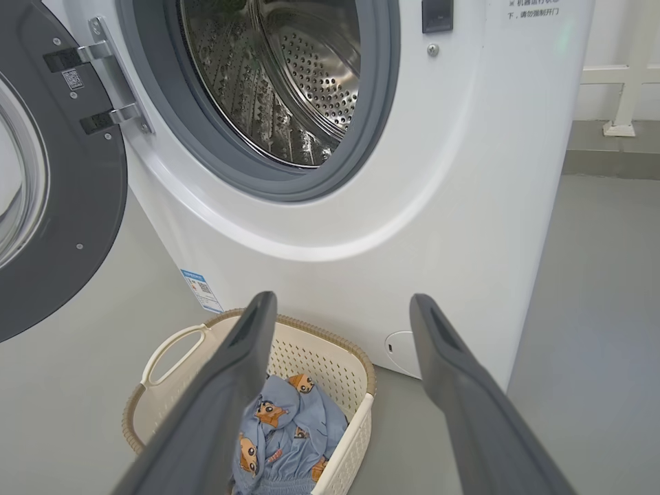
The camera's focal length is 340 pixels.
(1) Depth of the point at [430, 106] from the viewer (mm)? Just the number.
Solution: 269
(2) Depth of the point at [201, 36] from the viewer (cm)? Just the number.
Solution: 51.6
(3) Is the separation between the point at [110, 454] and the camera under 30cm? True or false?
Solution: false
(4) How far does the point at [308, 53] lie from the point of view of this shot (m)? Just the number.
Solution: 0.627
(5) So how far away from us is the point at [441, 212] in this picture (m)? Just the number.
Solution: 0.304
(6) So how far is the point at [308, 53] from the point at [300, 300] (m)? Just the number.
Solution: 0.460
